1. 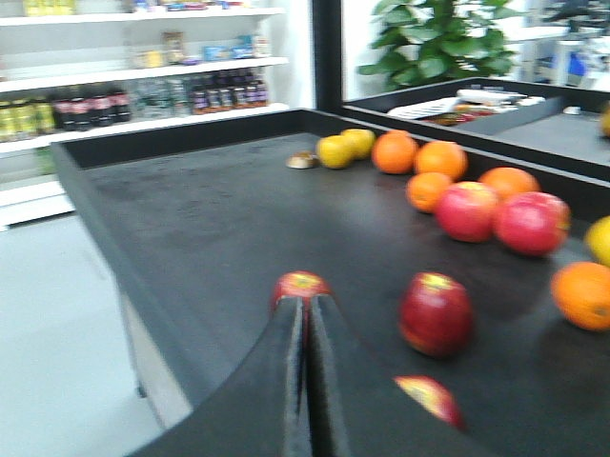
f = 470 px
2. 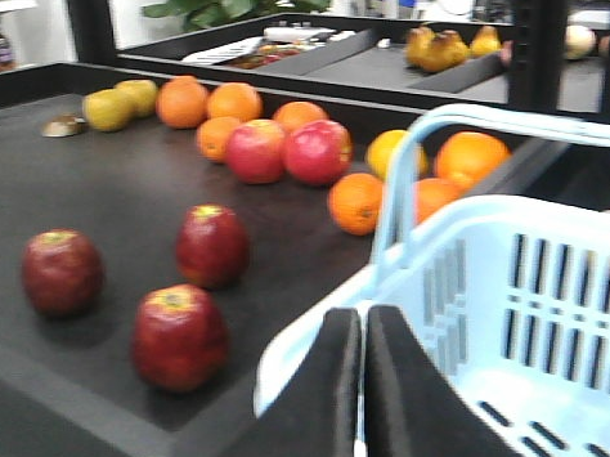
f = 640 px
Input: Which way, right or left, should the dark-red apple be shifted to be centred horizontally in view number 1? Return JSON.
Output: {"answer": "left"}
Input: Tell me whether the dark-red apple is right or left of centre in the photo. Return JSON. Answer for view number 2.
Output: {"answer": "left"}
